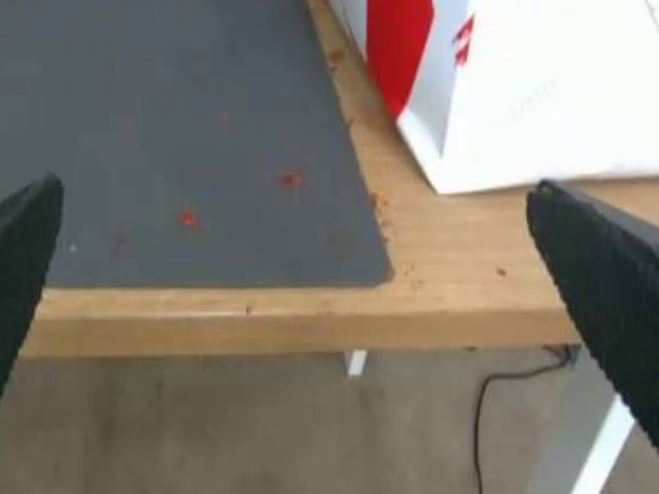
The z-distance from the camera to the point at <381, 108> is 42.6 centimeters.
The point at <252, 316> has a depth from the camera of 27.7 centimeters.
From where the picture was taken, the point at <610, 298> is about 10.6 centimeters away.
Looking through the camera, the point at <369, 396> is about 131.9 centimeters away.
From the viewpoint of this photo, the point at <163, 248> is 29.1 centimeters away.
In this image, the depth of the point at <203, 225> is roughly 30.8 centimeters.
